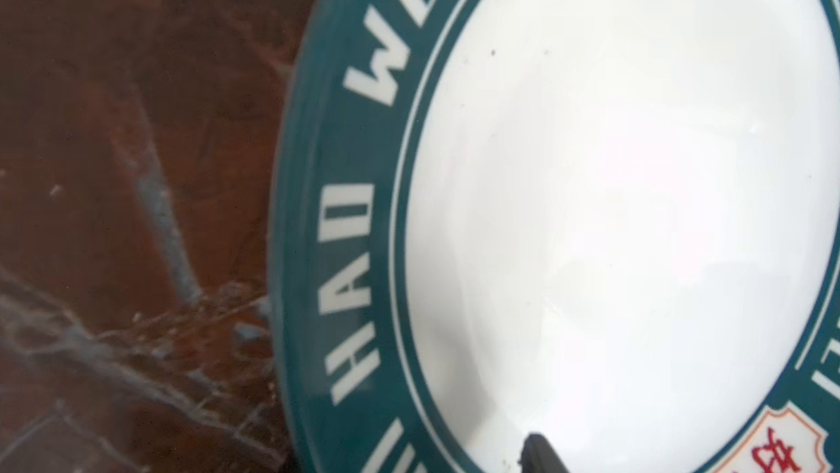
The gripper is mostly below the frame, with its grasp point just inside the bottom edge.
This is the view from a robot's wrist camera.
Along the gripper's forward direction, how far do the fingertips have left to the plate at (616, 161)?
38mm.
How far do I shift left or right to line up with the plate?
45mm right.
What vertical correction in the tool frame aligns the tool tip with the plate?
48mm up.
